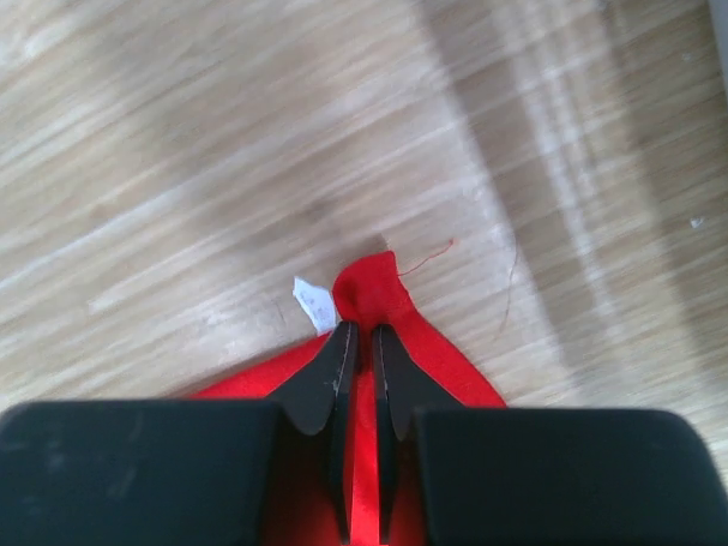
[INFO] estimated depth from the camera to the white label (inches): 5.9
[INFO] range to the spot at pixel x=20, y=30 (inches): 4.8
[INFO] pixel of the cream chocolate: cream chocolate not found
